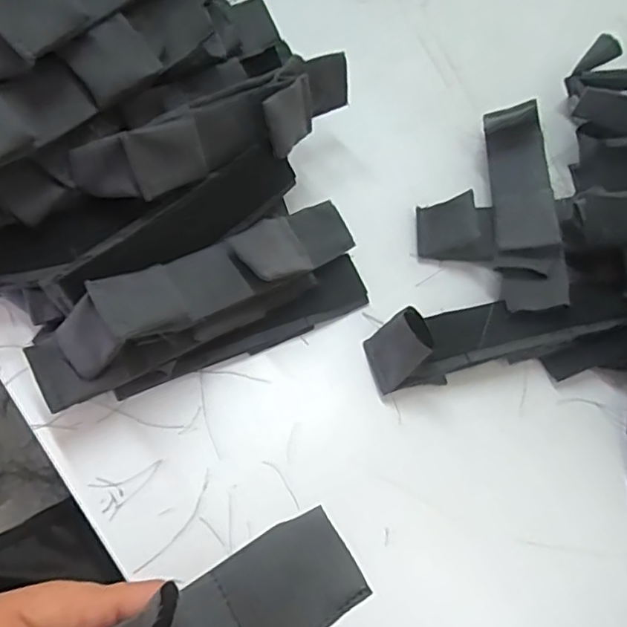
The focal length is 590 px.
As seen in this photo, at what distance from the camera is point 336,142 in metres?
0.526

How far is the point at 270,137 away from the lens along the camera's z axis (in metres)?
0.431

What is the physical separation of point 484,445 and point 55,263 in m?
0.326

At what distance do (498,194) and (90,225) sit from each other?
31.7cm

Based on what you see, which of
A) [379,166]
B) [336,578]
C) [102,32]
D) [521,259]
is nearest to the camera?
[336,578]

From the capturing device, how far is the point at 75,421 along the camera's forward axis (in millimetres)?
406

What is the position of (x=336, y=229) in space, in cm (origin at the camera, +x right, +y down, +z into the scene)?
(1.8, -6.5, 45.4)

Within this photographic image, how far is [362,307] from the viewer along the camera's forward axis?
46.0 cm

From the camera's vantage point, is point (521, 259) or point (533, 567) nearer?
point (533, 567)

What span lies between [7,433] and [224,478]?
95.9cm

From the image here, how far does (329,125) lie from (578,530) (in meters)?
0.378

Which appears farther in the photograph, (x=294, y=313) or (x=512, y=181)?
(x=512, y=181)

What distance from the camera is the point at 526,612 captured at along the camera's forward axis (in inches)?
14.98

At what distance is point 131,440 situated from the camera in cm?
40.3

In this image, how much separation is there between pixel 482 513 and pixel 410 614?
8.3 cm

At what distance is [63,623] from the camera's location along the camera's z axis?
0.224m

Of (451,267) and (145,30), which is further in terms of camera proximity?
(451,267)

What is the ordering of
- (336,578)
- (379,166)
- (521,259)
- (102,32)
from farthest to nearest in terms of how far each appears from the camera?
(379,166)
(521,259)
(102,32)
(336,578)

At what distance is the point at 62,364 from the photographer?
1.244 ft

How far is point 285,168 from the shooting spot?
0.447m

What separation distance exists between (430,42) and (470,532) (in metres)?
0.451

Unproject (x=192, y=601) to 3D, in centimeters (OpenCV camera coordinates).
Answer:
(-5.0, 11.9, 24.5)

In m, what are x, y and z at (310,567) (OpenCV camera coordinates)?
(-0.001, 0.107, 0.249)
